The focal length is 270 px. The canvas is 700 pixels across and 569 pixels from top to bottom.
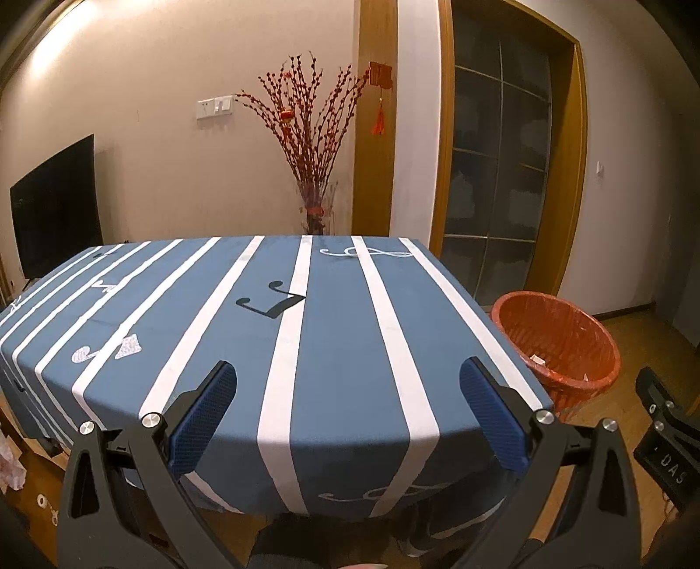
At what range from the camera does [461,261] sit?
63.16 inches

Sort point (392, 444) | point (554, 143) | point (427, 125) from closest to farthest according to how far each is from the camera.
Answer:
point (392, 444), point (427, 125), point (554, 143)

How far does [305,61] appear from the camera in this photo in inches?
31.55

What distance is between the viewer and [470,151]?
50.97 inches

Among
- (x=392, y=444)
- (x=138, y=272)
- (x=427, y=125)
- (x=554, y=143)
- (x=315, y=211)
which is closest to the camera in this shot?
(x=392, y=444)

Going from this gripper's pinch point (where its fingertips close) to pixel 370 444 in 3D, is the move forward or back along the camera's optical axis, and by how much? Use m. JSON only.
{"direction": "forward", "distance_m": 0.072}

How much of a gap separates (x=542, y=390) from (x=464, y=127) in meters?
1.47

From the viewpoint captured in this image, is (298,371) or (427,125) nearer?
(298,371)

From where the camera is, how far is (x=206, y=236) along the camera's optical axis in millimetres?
1103

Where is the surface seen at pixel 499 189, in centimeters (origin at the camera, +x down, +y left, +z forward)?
(-58.6, -92.5, 140.3)

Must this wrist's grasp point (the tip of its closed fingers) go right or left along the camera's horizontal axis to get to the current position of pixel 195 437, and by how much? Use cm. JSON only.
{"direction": "left", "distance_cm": 5.3}

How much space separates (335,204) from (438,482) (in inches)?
40.88

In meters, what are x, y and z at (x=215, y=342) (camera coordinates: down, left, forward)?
(0.073, 0.167, 0.304)

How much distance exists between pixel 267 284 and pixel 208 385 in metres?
0.38

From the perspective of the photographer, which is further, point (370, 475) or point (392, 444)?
point (370, 475)

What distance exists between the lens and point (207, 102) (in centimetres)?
83.0

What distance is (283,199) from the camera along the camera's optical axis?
108.2cm

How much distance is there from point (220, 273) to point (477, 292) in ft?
5.54

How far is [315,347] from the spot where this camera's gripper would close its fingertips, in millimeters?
191

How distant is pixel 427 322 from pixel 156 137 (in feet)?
4.33

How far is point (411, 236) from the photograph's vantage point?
1.19 metres

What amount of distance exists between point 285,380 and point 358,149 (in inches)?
38.32

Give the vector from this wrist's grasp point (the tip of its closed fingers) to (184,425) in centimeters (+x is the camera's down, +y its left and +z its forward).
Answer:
(1.0, 5.2, -6.5)

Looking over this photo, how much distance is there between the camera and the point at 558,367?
1.492 feet

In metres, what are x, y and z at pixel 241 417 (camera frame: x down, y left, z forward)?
(0.122, 0.099, 0.212)

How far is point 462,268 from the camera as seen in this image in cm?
163.0
